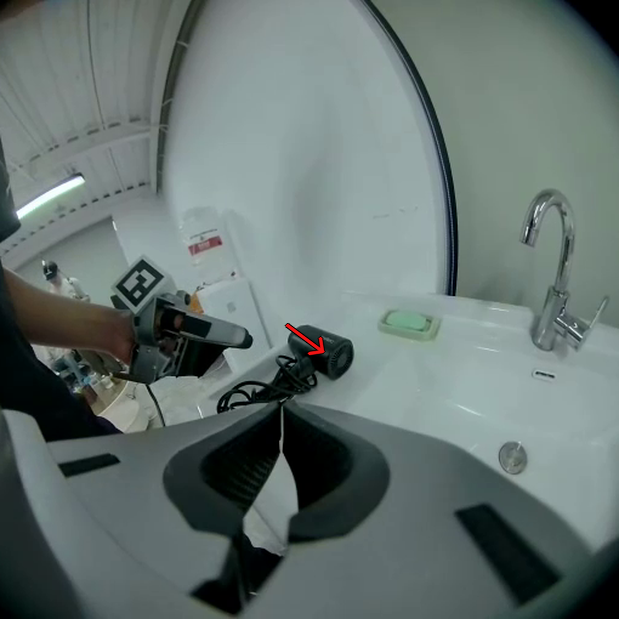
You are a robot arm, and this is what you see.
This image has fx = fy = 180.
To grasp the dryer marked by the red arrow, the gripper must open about 0.063 m.
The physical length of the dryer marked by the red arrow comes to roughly 0.130 m.
